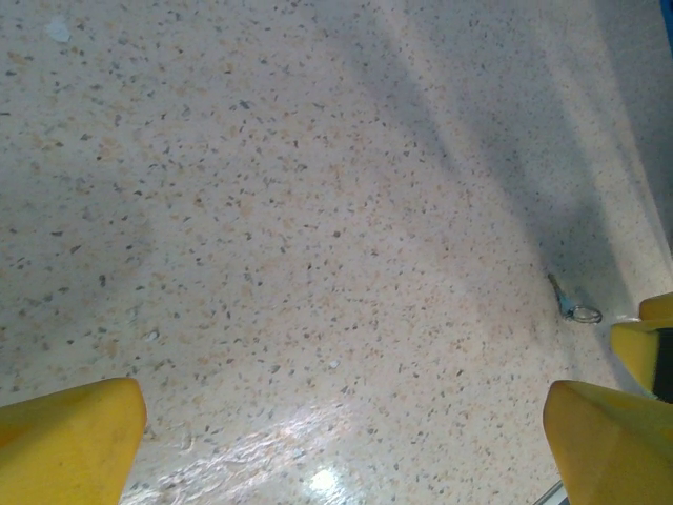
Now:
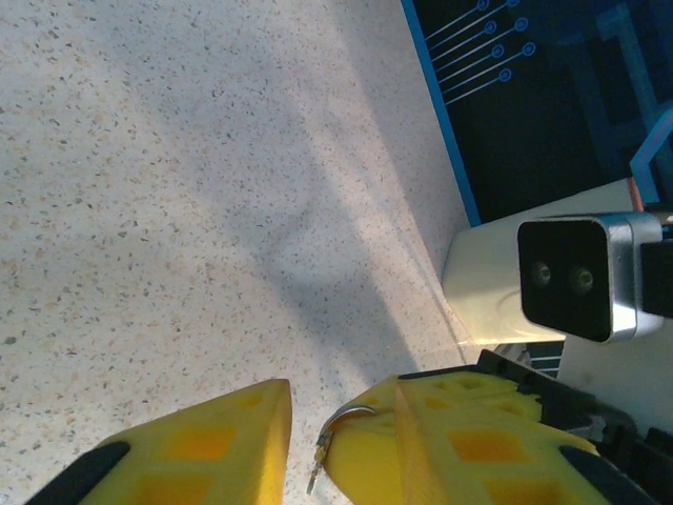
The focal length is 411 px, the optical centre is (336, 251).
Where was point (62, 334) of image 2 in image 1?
[368, 235]
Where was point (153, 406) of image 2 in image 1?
[429, 314]
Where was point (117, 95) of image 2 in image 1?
[400, 22]
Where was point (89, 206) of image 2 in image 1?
[384, 125]
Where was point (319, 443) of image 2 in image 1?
moved
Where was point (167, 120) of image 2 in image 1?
[436, 48]
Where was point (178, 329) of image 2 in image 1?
[446, 248]
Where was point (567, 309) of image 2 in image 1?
moved
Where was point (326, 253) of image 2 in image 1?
[563, 195]
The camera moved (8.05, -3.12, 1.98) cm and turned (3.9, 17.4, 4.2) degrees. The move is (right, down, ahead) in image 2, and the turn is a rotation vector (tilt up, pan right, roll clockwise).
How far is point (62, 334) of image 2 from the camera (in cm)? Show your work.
Same point in image 1: (368, 235)
Lens distortion: small
With the camera's turn undone = (368, 235) rotated by (-3.9, -17.4, -4.2) degrees = (241, 265)
Disparity in x = 241 − 62 = 179 px
Pixels from centre = 241 − 336 = -95 px
Depth = (focal length × move right − pixels from centre × move ahead) / disparity = (411 × 8.05 − (-95) × 1.98) / 179 = (3308.55 − (-188.1)) / 179 = 3496.65 / 179 = 19.5 cm
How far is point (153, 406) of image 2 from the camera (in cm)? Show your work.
Same point in image 1: (429, 314)
Lens distortion: small
With the camera's turn undone = (429, 314) rotated by (-3.9, -17.4, -4.2) degrees = (308, 339)
Disparity in x = 308 − 153 = 155 px
Pixels from centre = 308 − 336 = -28 px
Depth = (focal length × move right − pixels from centre × move ahead) / disparity = (411 × 8.05 − (-28) × 1.98) / 155 = (3308.55 − (-55.44)) / 155 = 3363.99 / 155 = 21.7 cm
